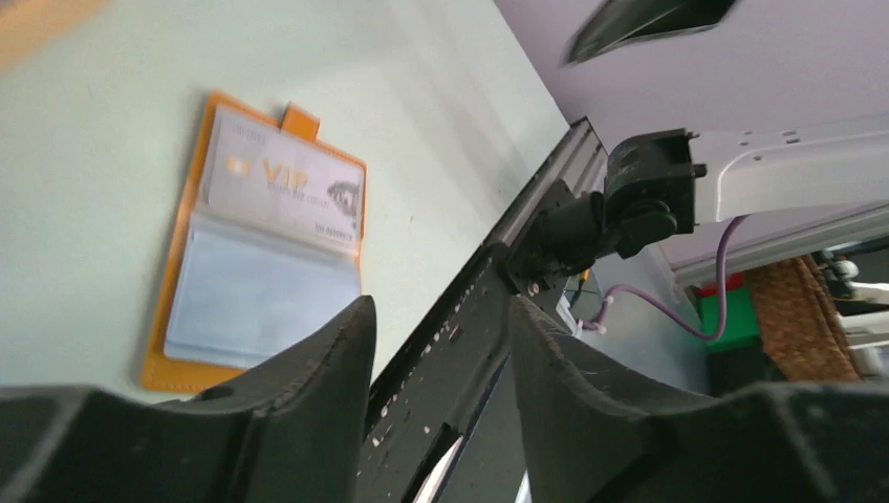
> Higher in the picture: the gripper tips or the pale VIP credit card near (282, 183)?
The pale VIP credit card near (282, 183).
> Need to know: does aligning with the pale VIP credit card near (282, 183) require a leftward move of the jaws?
Yes.
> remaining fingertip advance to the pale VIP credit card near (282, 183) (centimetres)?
~11 centimetres.
